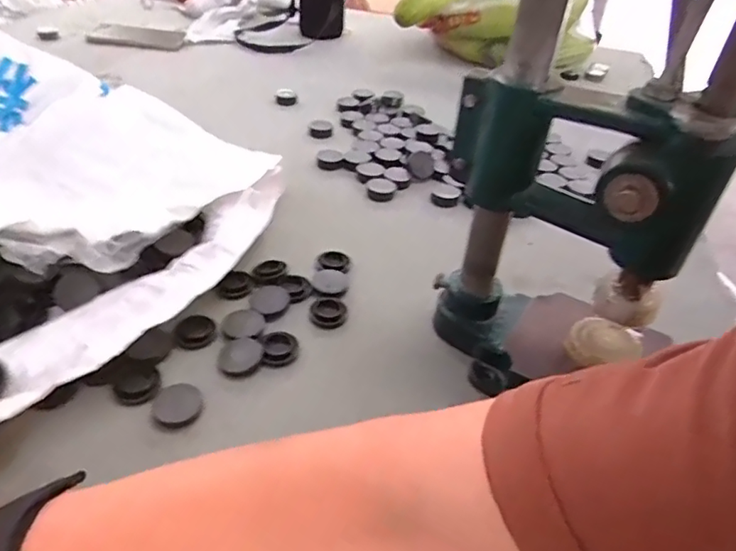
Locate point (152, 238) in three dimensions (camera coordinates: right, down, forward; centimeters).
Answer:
(-17.6, -3.0, 44.3)

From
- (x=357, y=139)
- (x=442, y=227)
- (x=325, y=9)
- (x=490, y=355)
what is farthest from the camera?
(x=325, y=9)

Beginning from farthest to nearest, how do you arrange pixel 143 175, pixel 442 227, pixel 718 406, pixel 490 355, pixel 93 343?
1. pixel 442 227
2. pixel 143 175
3. pixel 490 355
4. pixel 93 343
5. pixel 718 406

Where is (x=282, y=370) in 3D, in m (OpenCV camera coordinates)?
(-0.065, 0.072, 0.411)

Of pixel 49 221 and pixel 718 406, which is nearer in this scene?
pixel 718 406

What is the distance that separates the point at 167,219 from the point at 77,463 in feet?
0.677

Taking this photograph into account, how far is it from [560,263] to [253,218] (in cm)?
29.9

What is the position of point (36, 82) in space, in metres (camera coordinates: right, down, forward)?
(-0.351, -0.204, 0.574)

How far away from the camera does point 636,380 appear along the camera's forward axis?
0.594 feet

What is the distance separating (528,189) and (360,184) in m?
0.308

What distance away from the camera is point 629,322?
35.9 cm

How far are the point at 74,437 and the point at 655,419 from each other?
12.92 inches

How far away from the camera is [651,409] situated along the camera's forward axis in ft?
0.571

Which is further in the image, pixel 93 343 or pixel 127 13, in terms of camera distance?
pixel 127 13

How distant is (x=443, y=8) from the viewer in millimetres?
996

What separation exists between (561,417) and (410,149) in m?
0.553

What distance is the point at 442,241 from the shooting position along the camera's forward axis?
0.598m

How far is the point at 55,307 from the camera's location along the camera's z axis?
1.388 ft

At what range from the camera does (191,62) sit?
3.034 ft

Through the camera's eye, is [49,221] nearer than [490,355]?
No

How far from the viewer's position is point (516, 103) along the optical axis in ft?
1.058

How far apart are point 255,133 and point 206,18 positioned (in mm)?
498

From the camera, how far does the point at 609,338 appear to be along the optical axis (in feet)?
1.292
